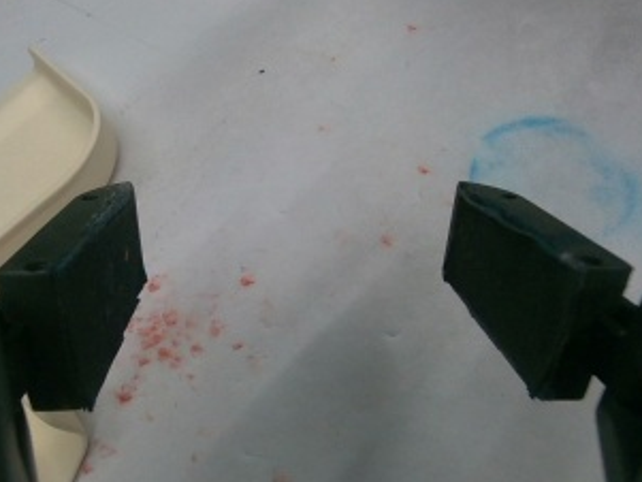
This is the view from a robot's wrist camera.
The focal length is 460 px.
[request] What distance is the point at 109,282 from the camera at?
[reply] About 9 centimeters.
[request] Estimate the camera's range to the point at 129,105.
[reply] About 20 centimeters.
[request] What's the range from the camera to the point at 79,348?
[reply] About 7 centimeters.
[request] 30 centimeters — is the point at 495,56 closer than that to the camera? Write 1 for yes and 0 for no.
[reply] 1
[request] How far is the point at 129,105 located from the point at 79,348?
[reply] About 15 centimeters.
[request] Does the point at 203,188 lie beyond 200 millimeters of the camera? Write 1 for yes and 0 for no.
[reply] 0
